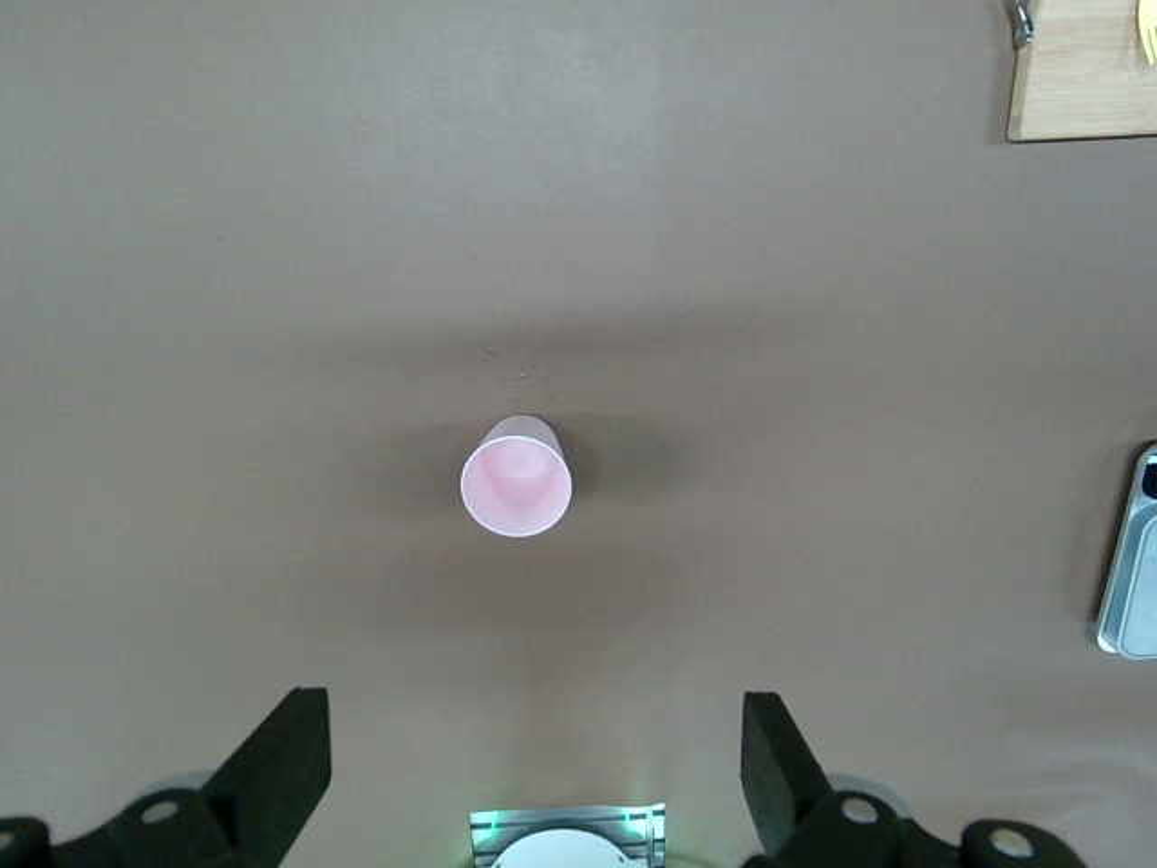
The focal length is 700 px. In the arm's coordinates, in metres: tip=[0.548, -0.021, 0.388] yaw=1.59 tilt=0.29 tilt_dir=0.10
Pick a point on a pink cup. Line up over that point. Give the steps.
Pink cup: pixel (516, 478)
Going straight down, the gripper lands at: (556, 335)
Error right in the image: about -0.036 m
Error up in the image: about -0.110 m
Image right, in the arm's axes = (cos(yaw), sin(yaw)) = (cos(1.59), sin(1.59)) = (-0.019, 1.000)
Image up, in the arm's axes = (-sin(yaw), cos(yaw)) = (-1.000, -0.019)
Move = error right * image right + error up * image up = -0.036 * (-0.019, 1.000) + (-0.110) * (-1.000, -0.019) = (0.111, -0.034) m
Goal = tip + move = (0.548, -0.021) + (0.111, -0.034) = (0.659, -0.055) m
Distance to move = sqrt(0.111^2 + (-0.034)^2) = 0.116 m
Lined up before the move (within 0.02 m)? 0.116 >= 0.02, so no
